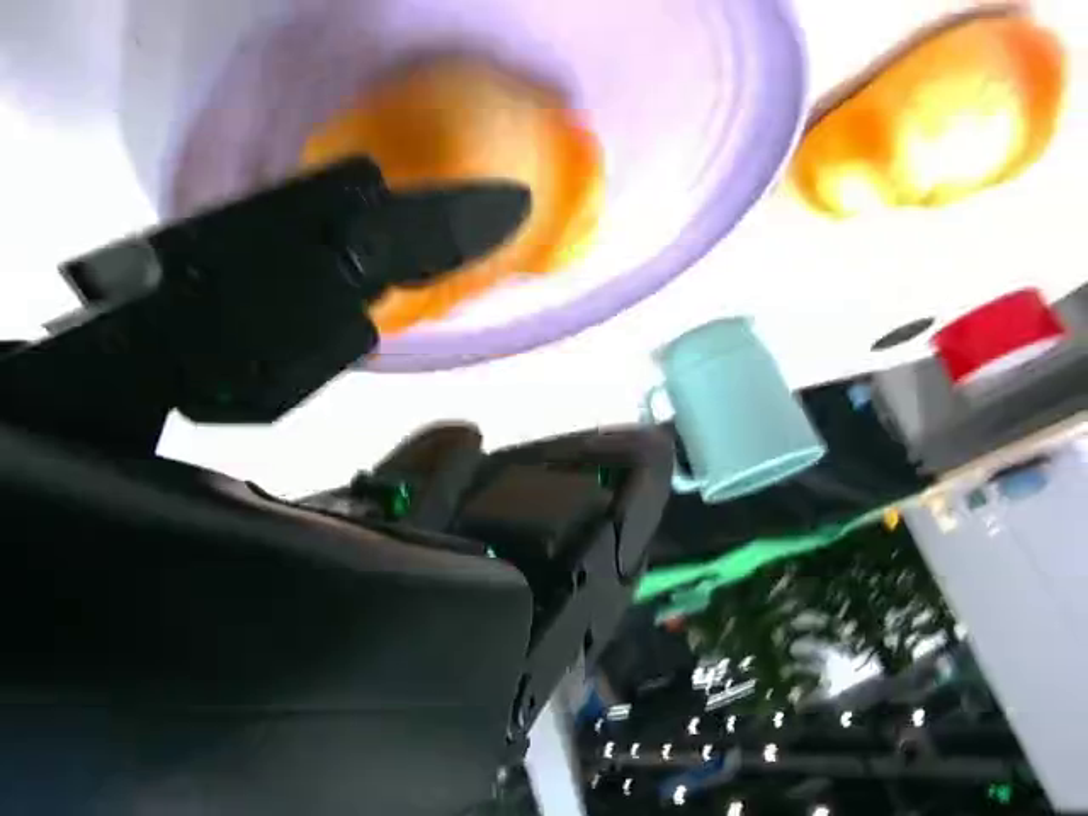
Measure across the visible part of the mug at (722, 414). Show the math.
True size ≈ 11.5 cm
Opposite edges: (683, 336), (760, 488)
Size in pixels = sqrt((760 - 683)^2 + (488 - 336)^2) = 170 px
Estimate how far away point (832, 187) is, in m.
0.268
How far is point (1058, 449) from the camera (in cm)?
173.9
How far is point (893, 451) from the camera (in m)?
0.989
